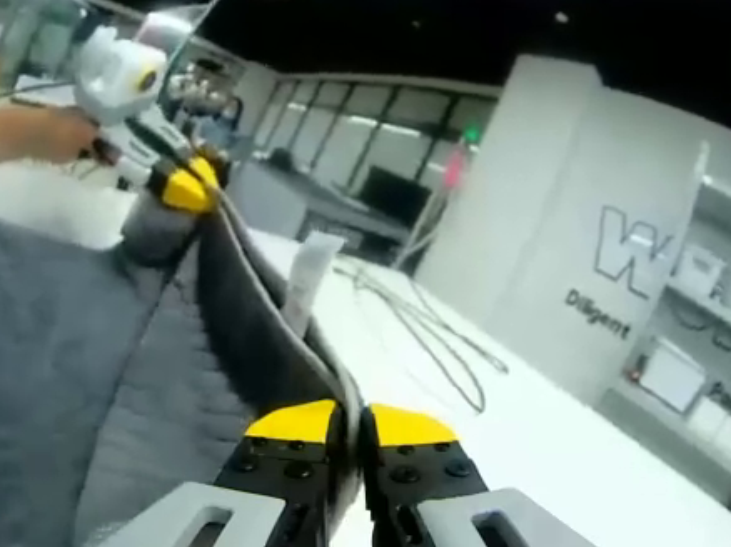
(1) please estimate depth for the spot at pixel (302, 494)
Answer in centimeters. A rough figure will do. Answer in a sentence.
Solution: The camera sees the spot at pixel (302, 494) at a depth of 6 cm.
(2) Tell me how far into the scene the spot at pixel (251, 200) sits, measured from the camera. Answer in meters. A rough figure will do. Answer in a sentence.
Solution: The spot at pixel (251, 200) appears at a camera distance of 2.53 m.
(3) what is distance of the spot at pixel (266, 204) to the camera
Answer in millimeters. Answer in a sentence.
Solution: The range from the camera to the spot at pixel (266, 204) is 2410 mm.
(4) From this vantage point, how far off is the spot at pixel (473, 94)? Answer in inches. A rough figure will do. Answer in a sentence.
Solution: In this image, the depth of the spot at pixel (473, 94) is roughly 139 in.
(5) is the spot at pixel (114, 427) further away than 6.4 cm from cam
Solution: yes
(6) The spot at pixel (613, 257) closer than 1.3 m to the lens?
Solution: no
